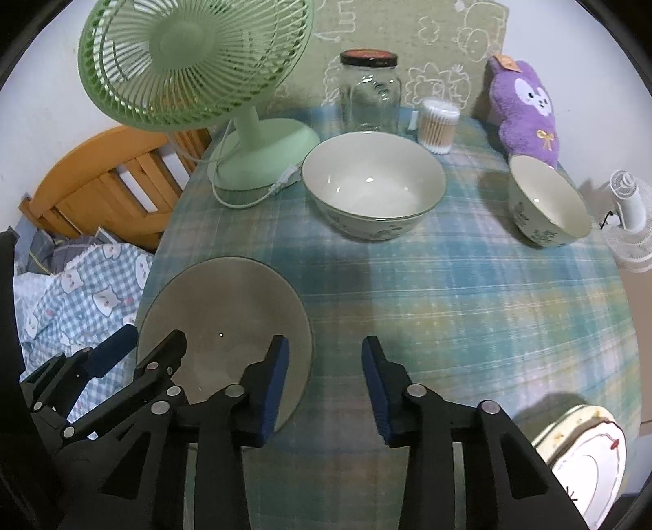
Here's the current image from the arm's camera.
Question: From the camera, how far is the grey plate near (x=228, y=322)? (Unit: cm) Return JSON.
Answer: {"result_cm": 18.4}

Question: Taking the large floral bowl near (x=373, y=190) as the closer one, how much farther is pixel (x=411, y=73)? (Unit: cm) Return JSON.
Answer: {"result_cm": 5.7}

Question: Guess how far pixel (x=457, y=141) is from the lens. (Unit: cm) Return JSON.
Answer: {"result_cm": 32.4}

